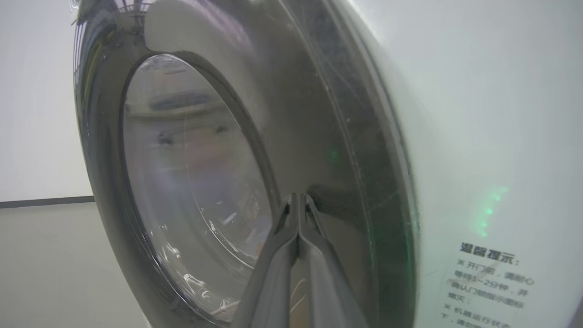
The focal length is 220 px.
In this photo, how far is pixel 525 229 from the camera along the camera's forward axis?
0.067m

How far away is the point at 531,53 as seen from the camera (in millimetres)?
59

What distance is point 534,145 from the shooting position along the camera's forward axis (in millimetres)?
63

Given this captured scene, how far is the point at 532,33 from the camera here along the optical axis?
5.8 cm

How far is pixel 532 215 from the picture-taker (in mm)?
66

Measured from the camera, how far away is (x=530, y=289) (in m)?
0.068

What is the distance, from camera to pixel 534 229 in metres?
0.066

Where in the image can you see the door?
(318, 136)
